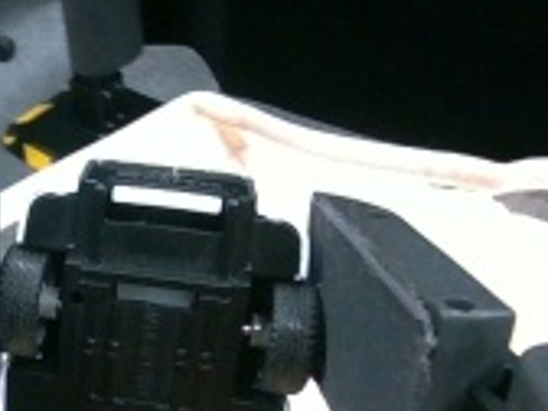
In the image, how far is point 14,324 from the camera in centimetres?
9.7

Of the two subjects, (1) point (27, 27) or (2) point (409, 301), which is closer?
(2) point (409, 301)

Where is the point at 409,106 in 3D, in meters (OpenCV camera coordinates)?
(0.198, -0.150, 1.185)

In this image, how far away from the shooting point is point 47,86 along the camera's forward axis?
172.5cm

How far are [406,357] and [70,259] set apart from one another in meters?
0.05

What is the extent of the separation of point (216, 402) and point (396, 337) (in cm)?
3.2

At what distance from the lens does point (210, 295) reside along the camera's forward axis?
0.334 feet

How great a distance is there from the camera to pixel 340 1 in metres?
1.19

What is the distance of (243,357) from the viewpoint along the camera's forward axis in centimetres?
10.6

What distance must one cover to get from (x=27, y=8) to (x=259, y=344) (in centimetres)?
212.0

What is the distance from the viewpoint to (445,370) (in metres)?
0.08

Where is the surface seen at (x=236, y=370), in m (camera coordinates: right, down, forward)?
(-0.006, 0.025, 0.106)

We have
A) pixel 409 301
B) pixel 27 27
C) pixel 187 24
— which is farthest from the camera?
pixel 27 27

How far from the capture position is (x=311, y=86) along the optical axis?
130.6 cm

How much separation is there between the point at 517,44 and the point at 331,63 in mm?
308

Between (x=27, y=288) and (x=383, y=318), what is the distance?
49 millimetres

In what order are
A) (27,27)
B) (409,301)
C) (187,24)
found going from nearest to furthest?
(409,301) < (187,24) < (27,27)

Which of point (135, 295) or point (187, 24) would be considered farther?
point (187, 24)

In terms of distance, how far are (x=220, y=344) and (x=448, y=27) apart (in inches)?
41.45

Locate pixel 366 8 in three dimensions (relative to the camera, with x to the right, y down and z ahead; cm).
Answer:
(13.1, -29.7, 116.6)

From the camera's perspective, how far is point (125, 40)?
146.5 cm

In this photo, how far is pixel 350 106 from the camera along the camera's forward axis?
1262mm
